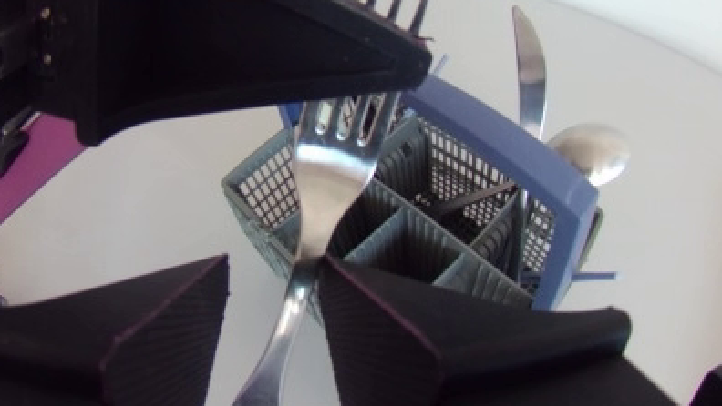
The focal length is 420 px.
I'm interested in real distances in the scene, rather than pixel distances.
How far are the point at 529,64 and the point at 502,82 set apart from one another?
0.895 feet

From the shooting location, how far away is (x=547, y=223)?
0.254 meters

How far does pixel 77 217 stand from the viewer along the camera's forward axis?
0.452 m

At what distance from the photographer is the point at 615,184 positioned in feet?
1.194

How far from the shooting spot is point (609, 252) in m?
0.327

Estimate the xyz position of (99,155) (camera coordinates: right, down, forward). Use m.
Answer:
(-0.383, -0.064, 0.521)

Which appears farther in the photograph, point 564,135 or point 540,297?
point 564,135

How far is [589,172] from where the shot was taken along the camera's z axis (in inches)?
8.42

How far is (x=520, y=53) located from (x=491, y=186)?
0.097 meters

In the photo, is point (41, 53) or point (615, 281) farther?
point (615, 281)

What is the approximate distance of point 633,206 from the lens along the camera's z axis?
346mm

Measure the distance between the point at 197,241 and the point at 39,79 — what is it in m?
0.361

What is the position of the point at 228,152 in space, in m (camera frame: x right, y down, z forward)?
(-0.158, -0.061, 0.477)

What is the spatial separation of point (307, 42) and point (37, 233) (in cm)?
57.3

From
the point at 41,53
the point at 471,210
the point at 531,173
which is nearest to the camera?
the point at 41,53

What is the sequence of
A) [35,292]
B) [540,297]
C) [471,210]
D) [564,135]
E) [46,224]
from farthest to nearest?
[46,224]
[35,292]
[471,210]
[564,135]
[540,297]

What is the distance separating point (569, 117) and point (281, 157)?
32.5 cm

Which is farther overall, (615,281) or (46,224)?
(46,224)

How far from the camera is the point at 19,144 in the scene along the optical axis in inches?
22.11

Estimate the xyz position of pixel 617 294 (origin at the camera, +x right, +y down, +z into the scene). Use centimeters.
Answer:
(22.5, 8.3, 30.4)

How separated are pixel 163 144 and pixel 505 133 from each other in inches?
19.04

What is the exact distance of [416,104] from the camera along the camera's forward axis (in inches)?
6.47

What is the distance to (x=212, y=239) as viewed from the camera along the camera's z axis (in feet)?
1.323
